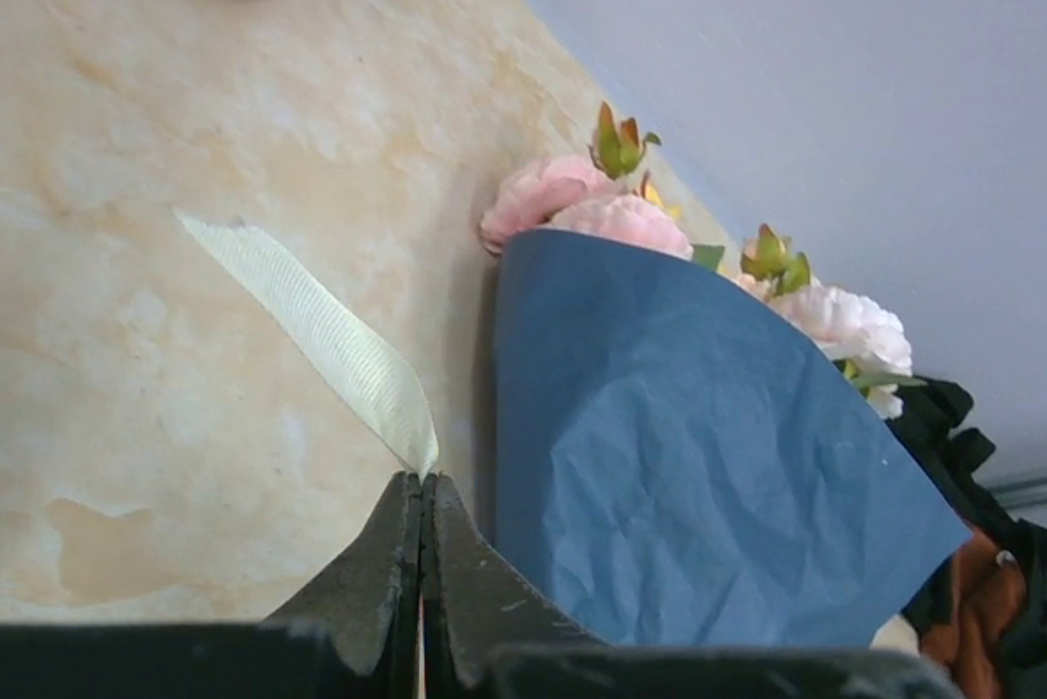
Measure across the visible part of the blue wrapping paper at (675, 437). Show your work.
Physical span: about 16.3 cm
Endpoints: (497, 437), (894, 437)
Span in pixels = 894 - 497 = 397 px
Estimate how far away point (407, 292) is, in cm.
34.2
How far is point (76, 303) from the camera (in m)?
0.237
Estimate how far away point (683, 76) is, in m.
0.554
